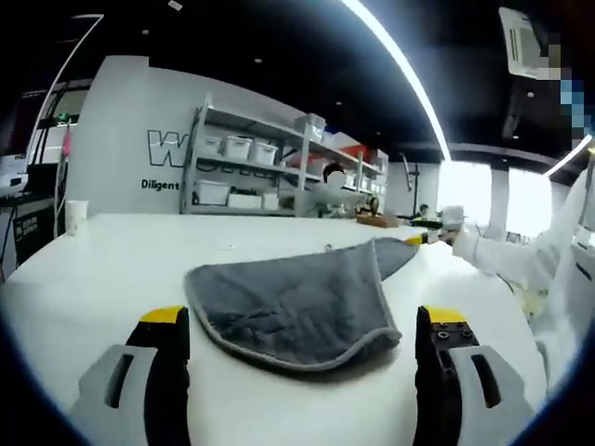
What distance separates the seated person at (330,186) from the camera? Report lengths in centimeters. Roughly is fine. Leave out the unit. 191
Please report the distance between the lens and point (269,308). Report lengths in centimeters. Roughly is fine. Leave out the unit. 19
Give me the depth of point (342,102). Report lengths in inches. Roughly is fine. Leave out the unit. 121
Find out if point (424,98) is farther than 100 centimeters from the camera Yes
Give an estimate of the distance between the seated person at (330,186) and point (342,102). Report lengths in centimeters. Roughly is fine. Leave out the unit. 222
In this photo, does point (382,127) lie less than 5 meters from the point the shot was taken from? Yes
